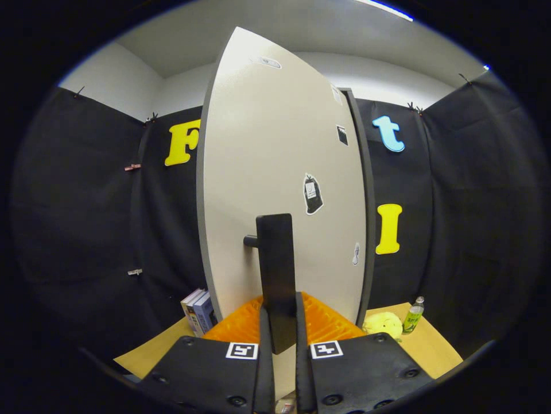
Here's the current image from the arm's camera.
### Say how much deeper the point at column 144, row 195 sits than the yellow plush at column 383, row 324. Measure in centimeters.
43.0

### Let me know whether the point at column 402, row 265 is farther from the camera than 50 centimetres. Reply YES or NO.
YES.

### Where along the depth axis is the point at column 165, row 282, counting from the camera, in centimeters?
86.8

### the point at column 161, row 105 or the point at column 421, row 210 nearer to camera
point at column 421, row 210

